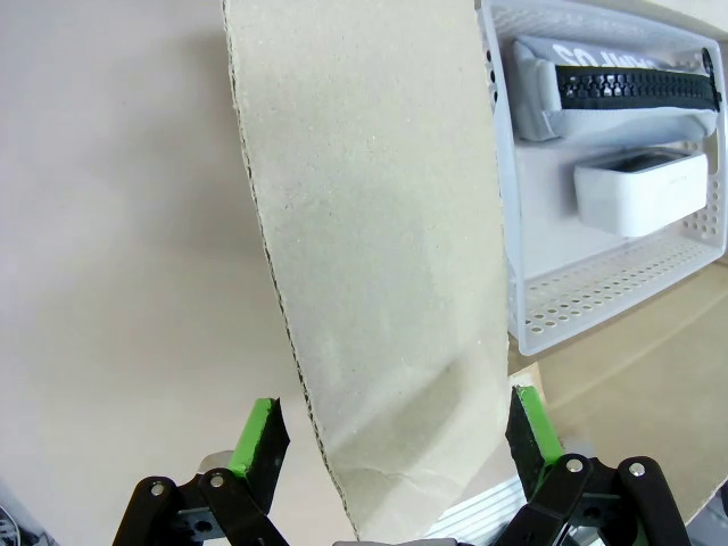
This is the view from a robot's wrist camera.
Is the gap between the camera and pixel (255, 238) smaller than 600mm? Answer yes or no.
yes

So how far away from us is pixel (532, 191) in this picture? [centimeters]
30.0cm

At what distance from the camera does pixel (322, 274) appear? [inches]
4.0in

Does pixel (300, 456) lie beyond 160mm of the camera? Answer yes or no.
yes

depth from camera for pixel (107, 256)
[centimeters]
22.6cm

